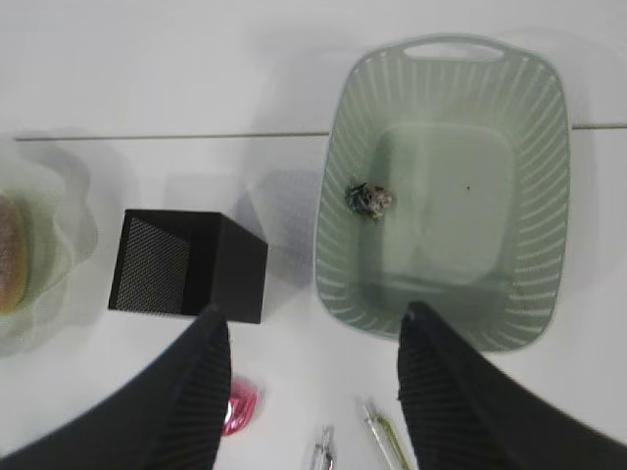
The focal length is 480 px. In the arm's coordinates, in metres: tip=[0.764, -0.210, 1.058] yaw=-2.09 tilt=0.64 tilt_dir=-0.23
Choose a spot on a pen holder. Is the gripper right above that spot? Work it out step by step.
Pen holder: pixel (183, 261)
Where the gripper would land: (374, 308)
Gap right in the image ≈ -0.159 m
Gap up in the image ≈ 0.040 m
Image right, in the arm's axes = (cos(yaw), sin(yaw)) = (cos(-2.09), sin(-2.09)) = (-0.496, -0.868)
Image up, in the arm's axes = (-sin(yaw), cos(yaw)) = (0.868, -0.496)
Move = gap right × image right + gap up × image up = -0.159 × (-0.496, -0.868) + 0.040 × (0.868, -0.496) = (0.114, 0.118) m
Goal = tip + move = (0.764, -0.210) + (0.114, 0.118) = (0.878, -0.092) m
Distance to move = √(0.114² + 0.118²) = 0.164 m
Lined up (within 0.02 m)? 0.164 ≥ 0.02, so no
